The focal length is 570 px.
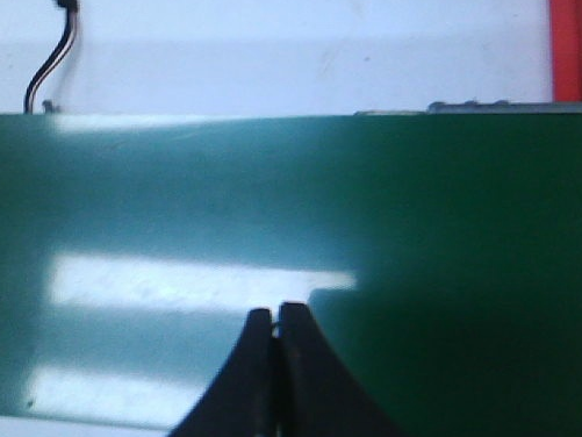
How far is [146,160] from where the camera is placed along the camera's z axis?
27.4 cm

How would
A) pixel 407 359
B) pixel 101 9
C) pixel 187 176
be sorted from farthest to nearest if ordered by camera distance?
pixel 101 9 → pixel 187 176 → pixel 407 359

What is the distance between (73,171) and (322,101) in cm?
14.9

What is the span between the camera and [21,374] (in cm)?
26.5

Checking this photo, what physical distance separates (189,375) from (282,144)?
0.113 m

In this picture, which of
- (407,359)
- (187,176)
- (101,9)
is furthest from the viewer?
(101,9)

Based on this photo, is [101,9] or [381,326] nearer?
[381,326]

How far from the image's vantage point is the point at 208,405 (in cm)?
8.0

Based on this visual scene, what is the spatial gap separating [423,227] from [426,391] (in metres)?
0.069

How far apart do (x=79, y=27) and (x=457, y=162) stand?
0.849 ft

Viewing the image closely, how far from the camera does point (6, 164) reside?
0.281 m

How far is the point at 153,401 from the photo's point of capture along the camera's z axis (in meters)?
0.257

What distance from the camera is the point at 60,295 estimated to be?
0.269m

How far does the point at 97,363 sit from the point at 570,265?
0.212 metres

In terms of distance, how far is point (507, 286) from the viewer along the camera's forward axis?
0.249 m

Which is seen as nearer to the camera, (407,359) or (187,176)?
(407,359)

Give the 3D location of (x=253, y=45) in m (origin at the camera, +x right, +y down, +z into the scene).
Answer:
(-0.023, -0.108, 0.353)

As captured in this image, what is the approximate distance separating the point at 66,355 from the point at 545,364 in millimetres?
208

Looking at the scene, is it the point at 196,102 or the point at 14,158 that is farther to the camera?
the point at 196,102

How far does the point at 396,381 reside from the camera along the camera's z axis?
248mm

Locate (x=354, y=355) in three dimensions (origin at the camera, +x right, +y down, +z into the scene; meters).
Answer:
(0.028, 0.059, 0.251)

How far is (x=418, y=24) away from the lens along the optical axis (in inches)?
13.56

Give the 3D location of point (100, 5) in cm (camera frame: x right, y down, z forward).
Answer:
(-12.5, -14.0, 36.9)
